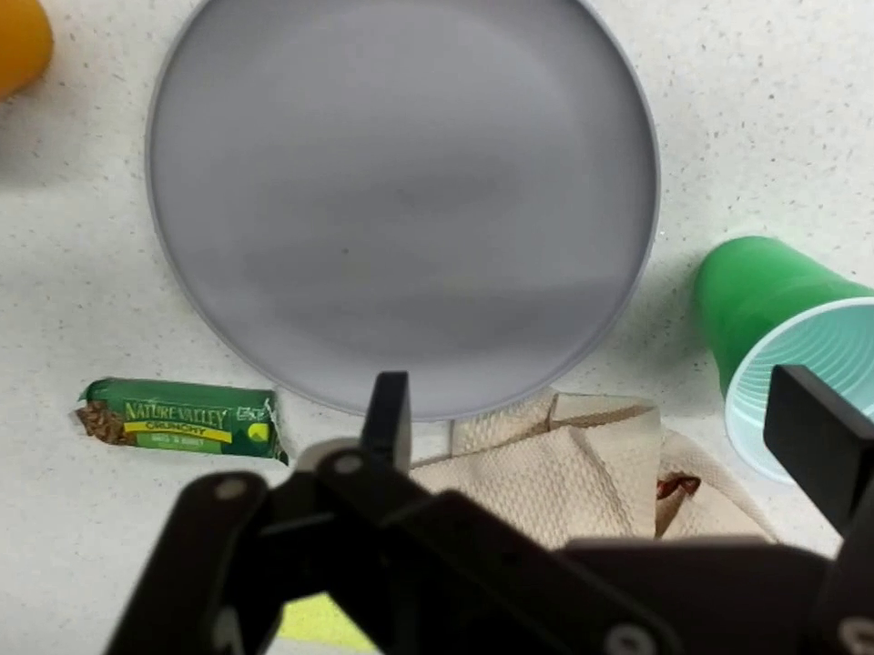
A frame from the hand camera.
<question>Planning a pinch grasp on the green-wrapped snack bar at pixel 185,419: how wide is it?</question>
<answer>0.042 m.</answer>
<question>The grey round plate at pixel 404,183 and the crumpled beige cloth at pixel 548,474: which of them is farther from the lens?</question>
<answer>The crumpled beige cloth.</answer>
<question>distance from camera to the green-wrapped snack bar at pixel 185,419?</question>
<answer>0.409 m.</answer>
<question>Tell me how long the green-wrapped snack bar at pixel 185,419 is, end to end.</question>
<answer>0.124 m.</answer>
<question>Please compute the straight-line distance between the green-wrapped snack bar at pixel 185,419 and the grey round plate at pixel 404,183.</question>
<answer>0.200 m.</answer>
